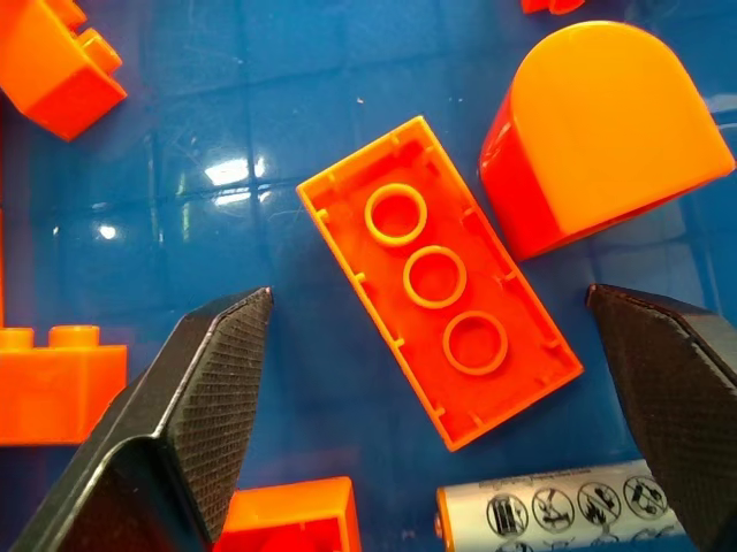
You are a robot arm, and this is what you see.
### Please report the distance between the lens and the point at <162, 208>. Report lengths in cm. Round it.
12cm

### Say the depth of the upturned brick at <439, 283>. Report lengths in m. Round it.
0.10m

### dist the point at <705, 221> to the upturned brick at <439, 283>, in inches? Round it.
3in

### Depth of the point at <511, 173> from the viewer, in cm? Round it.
9cm

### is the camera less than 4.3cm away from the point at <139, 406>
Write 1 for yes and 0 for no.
0

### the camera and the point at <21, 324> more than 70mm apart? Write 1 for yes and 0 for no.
1

